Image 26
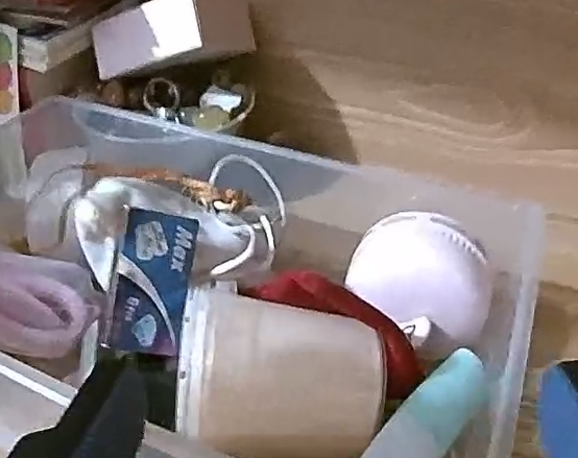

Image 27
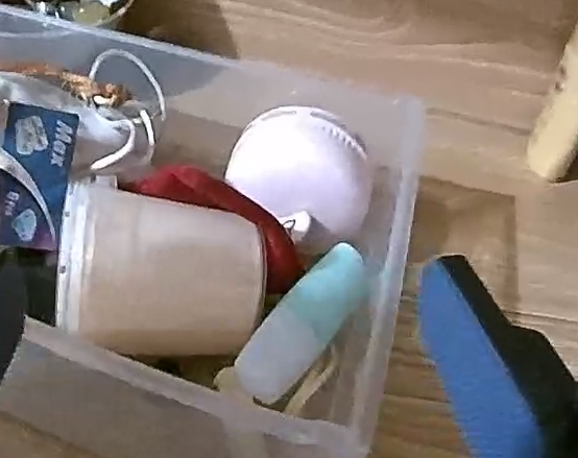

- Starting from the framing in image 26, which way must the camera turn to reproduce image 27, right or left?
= right
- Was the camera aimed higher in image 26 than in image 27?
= yes
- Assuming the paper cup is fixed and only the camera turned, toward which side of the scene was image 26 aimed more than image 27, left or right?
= left
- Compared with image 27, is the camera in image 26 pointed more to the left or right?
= left
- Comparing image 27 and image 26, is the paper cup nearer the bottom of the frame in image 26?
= yes
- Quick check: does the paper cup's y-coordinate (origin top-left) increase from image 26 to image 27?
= no
